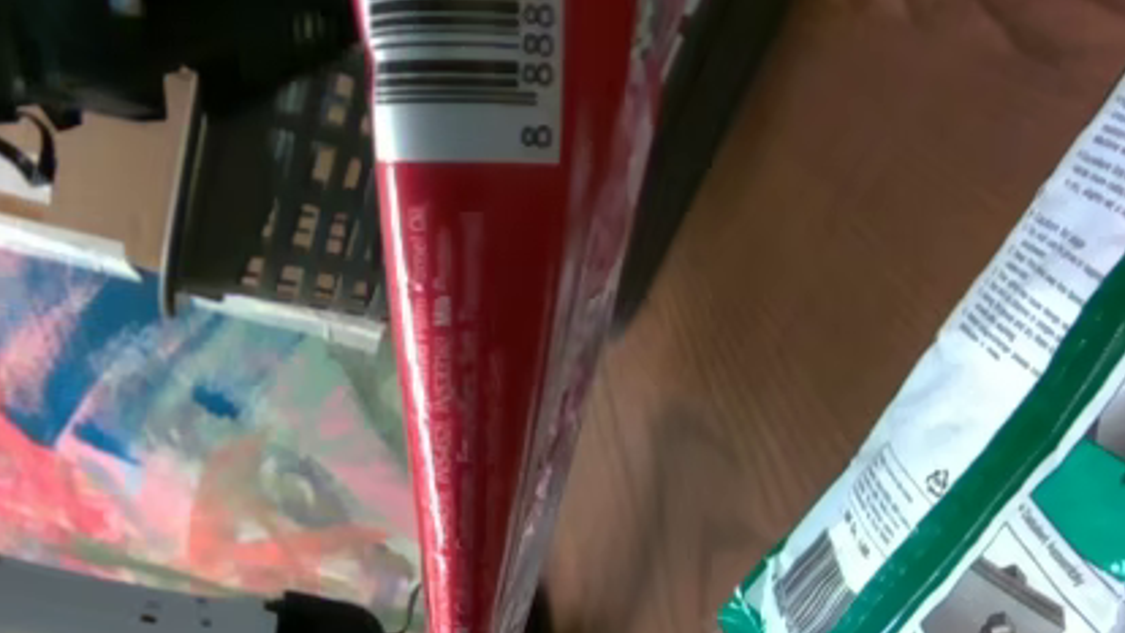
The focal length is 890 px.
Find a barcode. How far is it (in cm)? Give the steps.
Pixel: (466, 6)
Edges: (373, 57), (561, 57)
Size in pixels = 561 - 373 = 188 px
True size ≈ 1.5 cm
Depth = focal length · true size / size in pixels = 890 · 1.5 / 188 = 7.1 cm
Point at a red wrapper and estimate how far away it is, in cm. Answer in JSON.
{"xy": [520, 36], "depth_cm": 6.9}
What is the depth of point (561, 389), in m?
0.079
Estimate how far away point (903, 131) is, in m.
0.334
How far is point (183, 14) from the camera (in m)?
0.263
